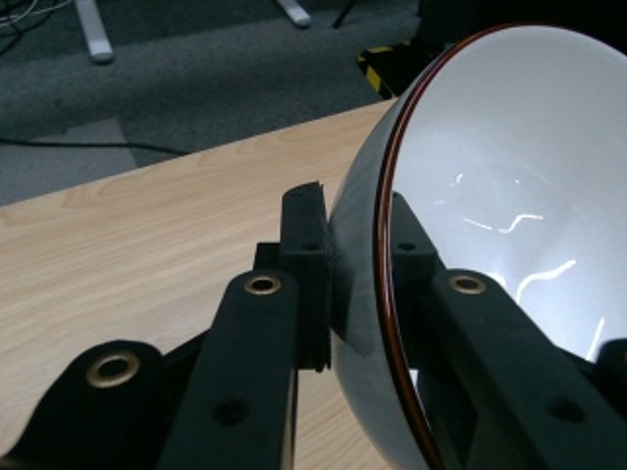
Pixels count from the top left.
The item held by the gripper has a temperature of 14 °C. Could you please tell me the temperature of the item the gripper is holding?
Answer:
14 °C
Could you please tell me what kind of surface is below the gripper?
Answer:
A light wooden tabletop
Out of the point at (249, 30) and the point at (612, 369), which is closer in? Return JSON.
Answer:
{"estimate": "point at (612, 369)"}
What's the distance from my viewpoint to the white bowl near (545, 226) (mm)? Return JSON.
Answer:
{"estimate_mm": 173}
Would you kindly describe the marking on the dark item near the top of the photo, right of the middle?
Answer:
It has yellow and black stripes.
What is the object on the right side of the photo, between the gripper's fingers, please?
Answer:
A white bowl with a brown rim
